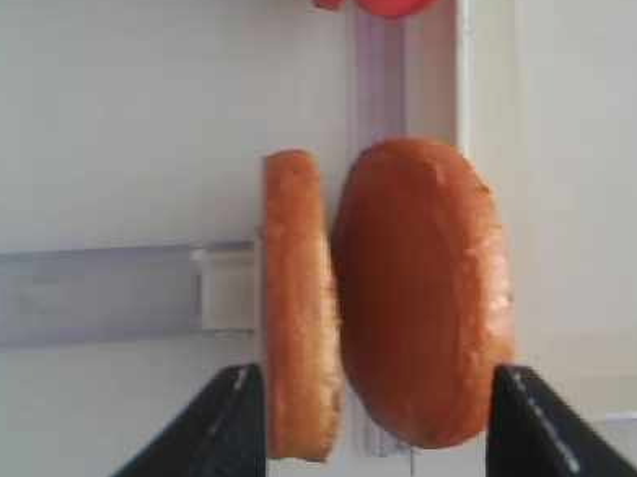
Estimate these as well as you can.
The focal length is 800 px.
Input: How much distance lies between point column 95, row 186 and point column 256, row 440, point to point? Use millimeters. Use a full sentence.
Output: The distance of point column 95, row 186 from point column 256, row 440 is about 196 millimeters.
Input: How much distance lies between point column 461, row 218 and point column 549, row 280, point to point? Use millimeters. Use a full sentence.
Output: The distance of point column 461, row 218 from point column 549, row 280 is about 114 millimeters.
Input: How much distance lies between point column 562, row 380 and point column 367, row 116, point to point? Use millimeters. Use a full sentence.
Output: The distance of point column 562, row 380 from point column 367, row 116 is about 129 millimeters.
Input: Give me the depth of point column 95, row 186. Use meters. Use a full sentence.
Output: The z-distance from the camera to point column 95, row 186 is 0.289 meters.
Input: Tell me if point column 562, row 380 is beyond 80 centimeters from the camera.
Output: no
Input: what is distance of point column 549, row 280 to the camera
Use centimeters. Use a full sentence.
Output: Seen from the camera, point column 549, row 280 lies at a depth of 30.8 centimeters.
